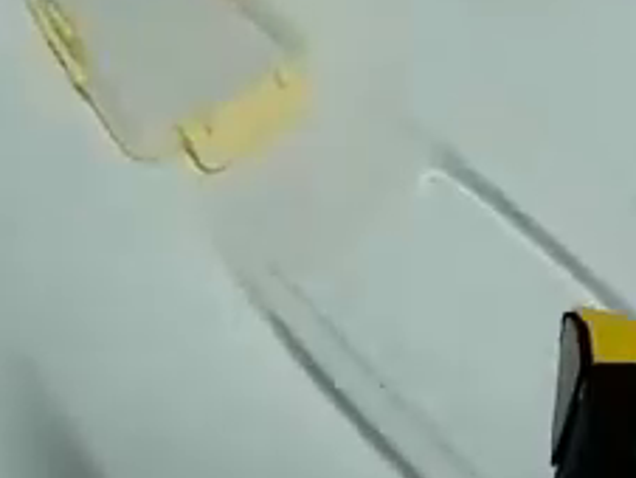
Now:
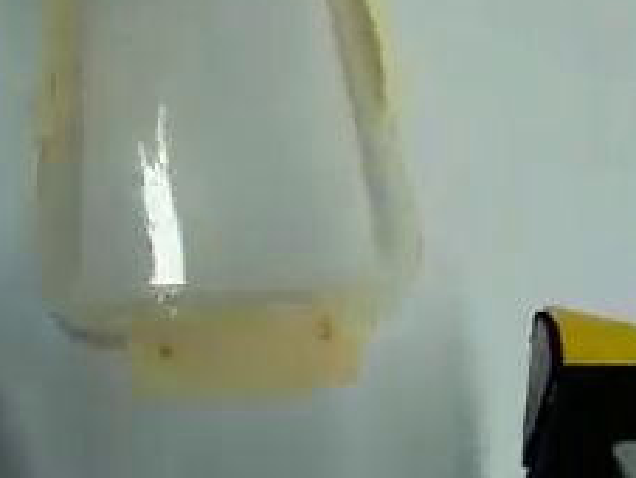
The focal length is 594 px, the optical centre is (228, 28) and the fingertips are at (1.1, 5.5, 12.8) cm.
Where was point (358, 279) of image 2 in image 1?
[279, 59]
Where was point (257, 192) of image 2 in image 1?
[207, 53]
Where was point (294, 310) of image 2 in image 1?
[258, 82]
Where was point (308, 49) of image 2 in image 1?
out of view
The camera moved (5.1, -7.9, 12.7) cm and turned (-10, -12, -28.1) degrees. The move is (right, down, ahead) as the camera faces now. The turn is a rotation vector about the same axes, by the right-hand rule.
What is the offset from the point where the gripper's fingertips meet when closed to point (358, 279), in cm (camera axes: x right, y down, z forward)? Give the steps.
Match in image 1: (279, 59)
Lens distortion: too large to triangulate
Depth by eye ≈ 16.0 cm
Right of the camera ≈ 3.8 cm
Down from the camera ≈ 7.4 cm
Offset = (right, down, depth) − fingertips = (3.8, 7.4, 16.0) − (1.1, 5.5, 12.8) = (2.7, 1.9, 3.2) cm
Between the fingers? no
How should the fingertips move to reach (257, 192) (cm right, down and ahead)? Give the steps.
Match in image 1: (207, 53)
Lens distortion: small
Corrected for the turn = (207, 53) rotated by (10, 12, 28.1) degrees = (344, -30)
Disparity in y = -30 − 192 = -222 px
Pixels from centre = -30 − 28 = -58 px
Depth = (focal length × move down − pixels from centre × move ahead) ÷ disparity = (594 × (-7.9) − (-58) × 12.7) ÷ (-222) = (-4692.6 − (-736.6)) ÷ (-222) = -3956 ÷ (-222) = 17.8 cm
Right of the camera ≈ 0.9 cm
Down from the camera ≈ 5.1 cm
Offset = (right, down, depth) − fingertips = (0.9, 5.1, 17.8) − (1.1, 5.5, 12.8) = (-0.2, -0.4, 5.0) cm
Between the fingers? no
